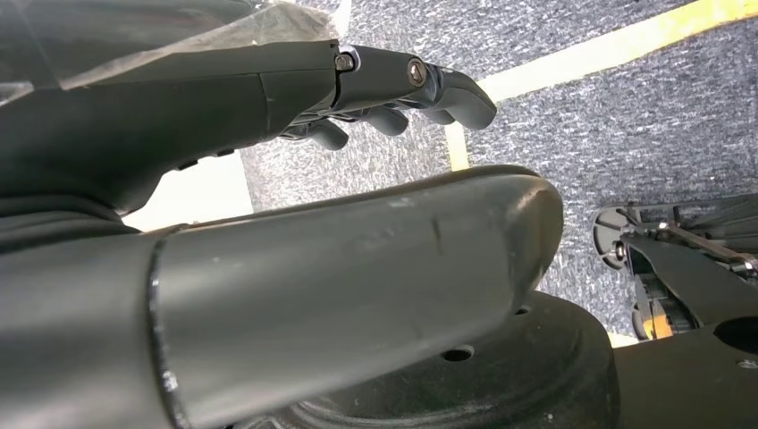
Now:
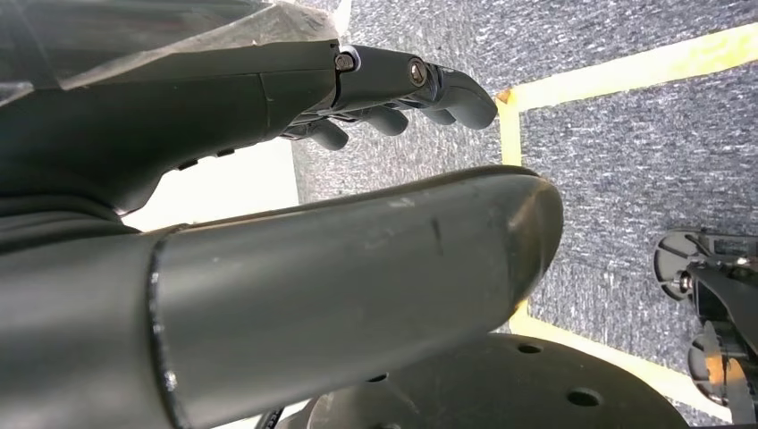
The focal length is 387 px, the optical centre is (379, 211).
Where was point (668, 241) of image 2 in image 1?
[603, 217]
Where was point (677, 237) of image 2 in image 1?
[609, 212]
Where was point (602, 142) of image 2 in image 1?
[536, 134]
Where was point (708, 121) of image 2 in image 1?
[622, 106]
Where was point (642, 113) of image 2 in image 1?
[567, 105]
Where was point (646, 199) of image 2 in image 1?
[581, 182]
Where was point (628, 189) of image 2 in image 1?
[564, 174]
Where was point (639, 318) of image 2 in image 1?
[588, 292]
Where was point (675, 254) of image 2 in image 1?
[610, 228]
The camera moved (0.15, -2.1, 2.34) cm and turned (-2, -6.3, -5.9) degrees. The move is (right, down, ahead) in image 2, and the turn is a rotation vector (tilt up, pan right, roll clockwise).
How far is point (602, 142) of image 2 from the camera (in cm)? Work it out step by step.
Same point in image 1: (536, 134)
Lens distortion: small
With the camera's turn undone = (536, 134) rotated by (2, 6.3, 5.9) degrees = (598, 135)
Parallax in y = 135 - 142 = -7 px, too small to triangulate
Depth ≈ 94.9 cm
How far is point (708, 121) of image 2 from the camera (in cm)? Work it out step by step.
Same point in image 1: (622, 106)
Lens distortion: small
With the camera's turn undone = (622, 106) rotated by (2, 6.3, 5.9) degrees = (700, 112)
Parallax in y = 112 - 121 = -9 px, too small to triangulate
Depth ≈ 75.9 cm
